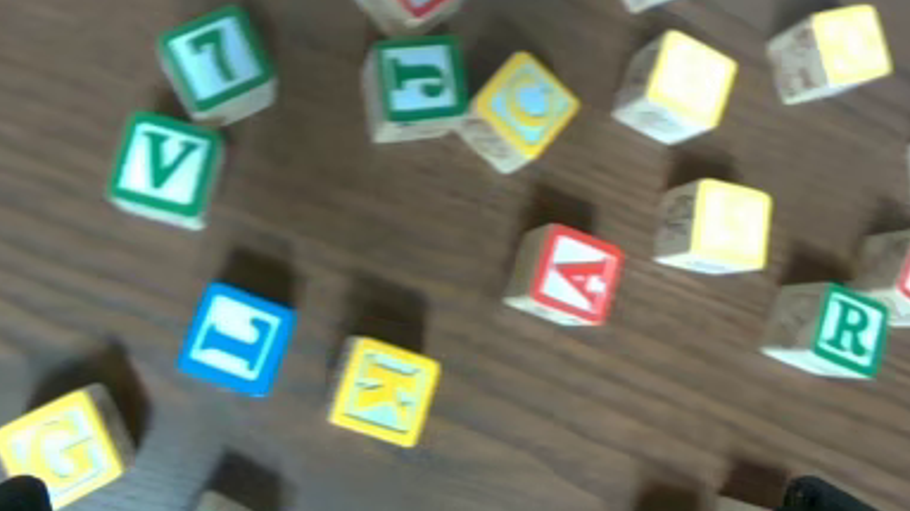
The real-world width of the yellow block at (383,395) is close to 0.031 meters.
Judging by eye, the yellow block at (383,395) is 0.258 meters from the camera.
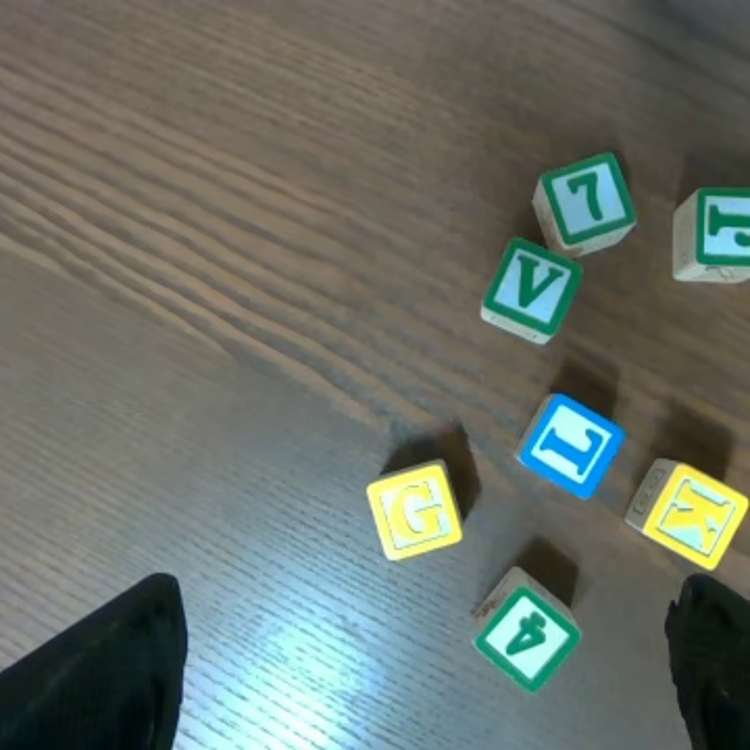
Judging by eye, the yellow block at (413,509) is 0.255 meters from the camera.
